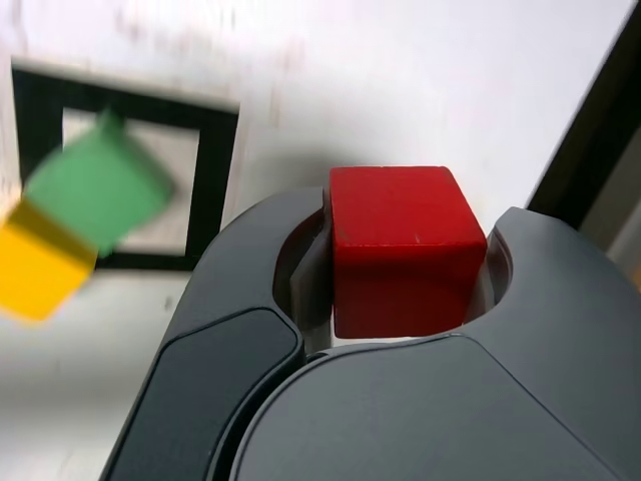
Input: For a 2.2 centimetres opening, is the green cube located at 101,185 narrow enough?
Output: no
